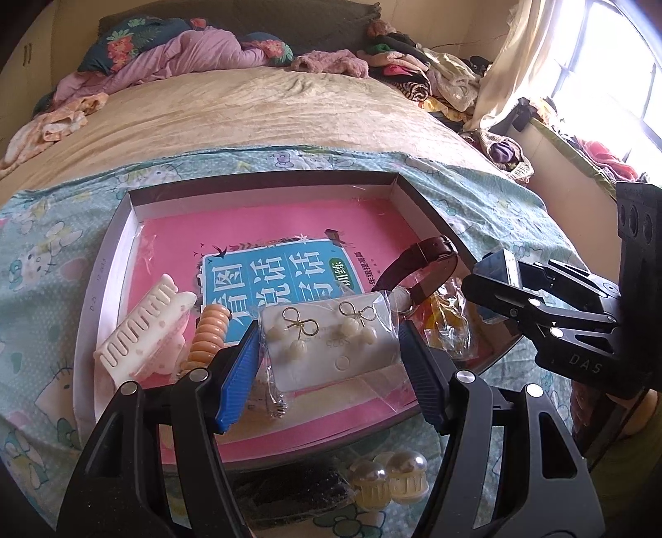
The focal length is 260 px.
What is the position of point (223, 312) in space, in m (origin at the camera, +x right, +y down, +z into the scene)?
(-0.061, 0.028, 0.136)

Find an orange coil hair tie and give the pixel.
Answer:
[208, 335]

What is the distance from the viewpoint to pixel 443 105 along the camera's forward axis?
1.314 m

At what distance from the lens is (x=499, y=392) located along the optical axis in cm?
6.5

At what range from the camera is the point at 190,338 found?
146 mm

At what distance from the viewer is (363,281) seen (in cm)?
20.7

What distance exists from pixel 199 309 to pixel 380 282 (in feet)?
0.423

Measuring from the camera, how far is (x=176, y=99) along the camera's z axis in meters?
0.521

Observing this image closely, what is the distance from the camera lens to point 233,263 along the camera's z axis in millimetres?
197

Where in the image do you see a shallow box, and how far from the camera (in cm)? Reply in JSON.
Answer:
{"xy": [265, 181], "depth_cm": 23.9}

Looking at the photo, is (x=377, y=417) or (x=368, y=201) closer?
(x=377, y=417)

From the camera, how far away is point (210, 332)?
122mm

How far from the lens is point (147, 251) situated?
18.6cm

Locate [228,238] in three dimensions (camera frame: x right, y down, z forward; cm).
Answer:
(-9.1, -2.3, 21.5)

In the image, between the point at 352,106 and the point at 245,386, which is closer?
the point at 245,386

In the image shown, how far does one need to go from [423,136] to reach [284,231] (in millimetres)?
543

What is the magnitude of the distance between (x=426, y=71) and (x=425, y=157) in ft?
4.438

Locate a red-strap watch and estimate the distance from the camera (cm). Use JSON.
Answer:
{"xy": [421, 265], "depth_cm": 14.9}

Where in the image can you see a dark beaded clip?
[298,492]

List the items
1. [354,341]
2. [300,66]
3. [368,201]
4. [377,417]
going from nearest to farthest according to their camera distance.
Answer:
[354,341] < [377,417] < [368,201] < [300,66]

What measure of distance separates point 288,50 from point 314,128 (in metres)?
1.086
